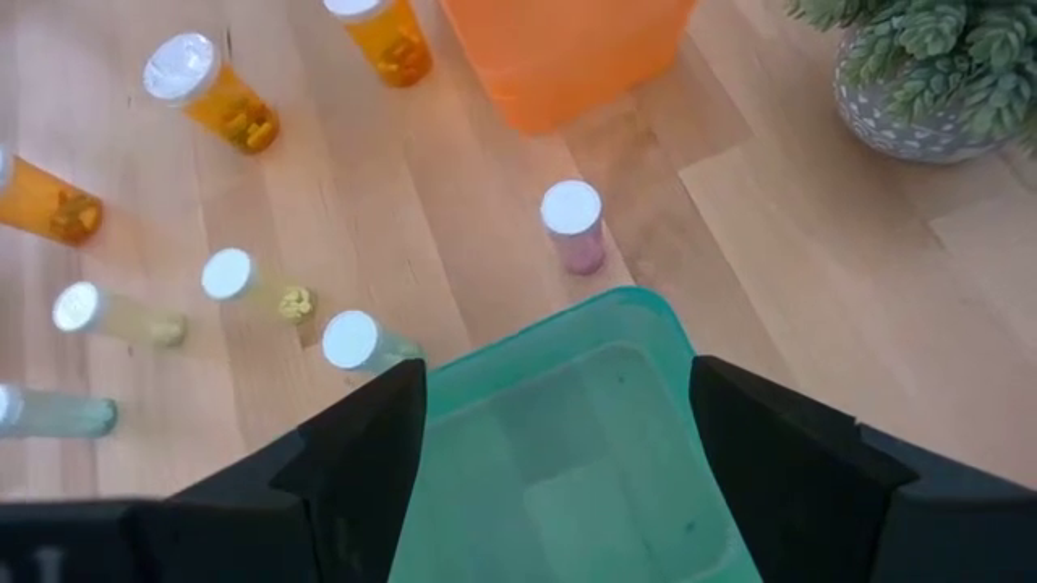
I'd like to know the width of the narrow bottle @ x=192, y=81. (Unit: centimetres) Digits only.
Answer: 3.9
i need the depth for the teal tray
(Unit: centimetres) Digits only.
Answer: 25.4
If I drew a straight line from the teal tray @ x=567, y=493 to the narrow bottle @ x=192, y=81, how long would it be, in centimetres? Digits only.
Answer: 30.3
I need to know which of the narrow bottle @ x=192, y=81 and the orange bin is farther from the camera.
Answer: narrow bottle
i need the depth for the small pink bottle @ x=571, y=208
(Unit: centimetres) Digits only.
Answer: 23.1
